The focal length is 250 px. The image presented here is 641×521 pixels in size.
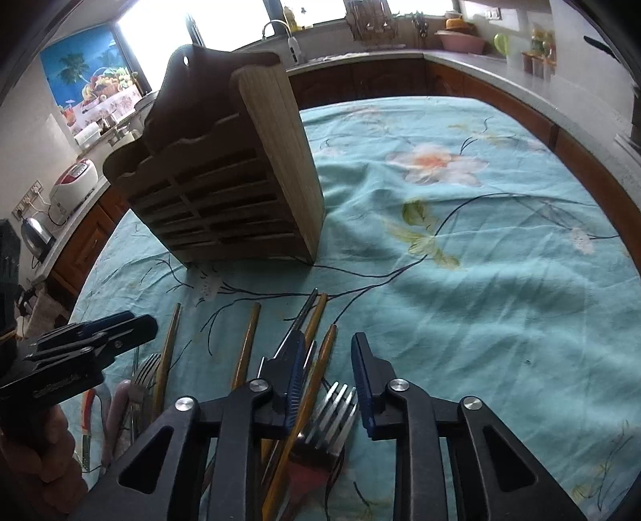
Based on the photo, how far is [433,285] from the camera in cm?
14.6

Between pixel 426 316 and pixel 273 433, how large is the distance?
0.107 metres

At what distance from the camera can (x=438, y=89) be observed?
29.37 inches

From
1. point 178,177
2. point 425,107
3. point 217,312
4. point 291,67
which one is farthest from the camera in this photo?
point 291,67

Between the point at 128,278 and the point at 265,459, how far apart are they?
0.911 ft

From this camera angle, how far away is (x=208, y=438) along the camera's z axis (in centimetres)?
6.4

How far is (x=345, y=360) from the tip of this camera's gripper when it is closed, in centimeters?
1.7

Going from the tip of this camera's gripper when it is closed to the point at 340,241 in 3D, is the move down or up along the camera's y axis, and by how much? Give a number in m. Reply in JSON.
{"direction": "up", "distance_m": 0.061}

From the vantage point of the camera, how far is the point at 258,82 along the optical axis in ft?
0.310

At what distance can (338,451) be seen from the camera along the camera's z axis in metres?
0.098

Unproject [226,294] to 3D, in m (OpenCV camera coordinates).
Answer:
(-0.079, 0.016, 0.185)

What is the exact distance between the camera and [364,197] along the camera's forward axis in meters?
0.205

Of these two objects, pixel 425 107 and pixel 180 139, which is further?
pixel 425 107

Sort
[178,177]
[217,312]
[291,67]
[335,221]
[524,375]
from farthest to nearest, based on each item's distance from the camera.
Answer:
[291,67] > [335,221] > [217,312] > [178,177] > [524,375]

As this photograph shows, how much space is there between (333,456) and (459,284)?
4.86 inches

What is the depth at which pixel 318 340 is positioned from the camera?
0.479 feet

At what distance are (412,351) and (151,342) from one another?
21.3cm

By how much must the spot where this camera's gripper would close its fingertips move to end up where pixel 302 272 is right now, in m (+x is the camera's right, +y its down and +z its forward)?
(-0.018, -0.038, 0.050)

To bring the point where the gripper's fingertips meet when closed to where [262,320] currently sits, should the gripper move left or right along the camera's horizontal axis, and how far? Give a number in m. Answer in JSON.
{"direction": "left", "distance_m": 0.044}

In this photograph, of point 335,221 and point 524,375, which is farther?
point 335,221

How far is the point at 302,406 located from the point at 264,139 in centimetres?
14.3

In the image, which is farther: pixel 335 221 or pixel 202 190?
pixel 335 221

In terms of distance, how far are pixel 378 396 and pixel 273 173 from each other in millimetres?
117

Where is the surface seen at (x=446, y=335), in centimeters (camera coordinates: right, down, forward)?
(6.9, 3.5, 12.6)

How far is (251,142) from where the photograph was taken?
0.107 m

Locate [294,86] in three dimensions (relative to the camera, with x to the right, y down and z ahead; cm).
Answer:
(-15.4, -92.5, 94.8)

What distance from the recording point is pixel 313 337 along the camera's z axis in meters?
0.148
